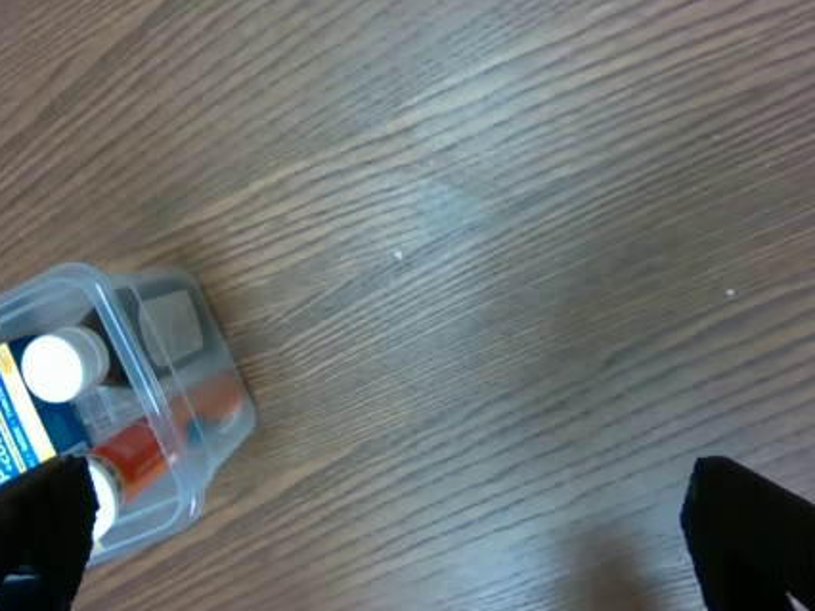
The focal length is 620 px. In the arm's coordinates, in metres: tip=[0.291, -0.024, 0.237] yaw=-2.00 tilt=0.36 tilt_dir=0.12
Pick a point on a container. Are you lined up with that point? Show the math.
Container: pixel (142, 305)
Going straight down, the gripper lands at: (471, 272)
Offset right in the image ~ -0.156 m
Offset up in the image ~ -0.012 m
Image right, in the arm's axes = (cos(yaw), sin(yaw)) = (cos(-2.00), sin(-2.00)) = (-0.416, -0.909)
Image up, in the arm's axes = (-sin(yaw), cos(yaw)) = (0.909, -0.416)
Move = offset right * image right + offset up * image up = -0.156 * (-0.416, -0.909) + (-0.012) * (0.909, -0.416) = (0.054, 0.147) m
Goal = tip + move = (0.291, -0.024) + (0.054, 0.147) = (0.345, 0.123) m
Distance to move = sqrt(0.054**2 + 0.147**2) = 0.157 m
Lined up (within 0.02 m)? 0.157 >= 0.02, so no
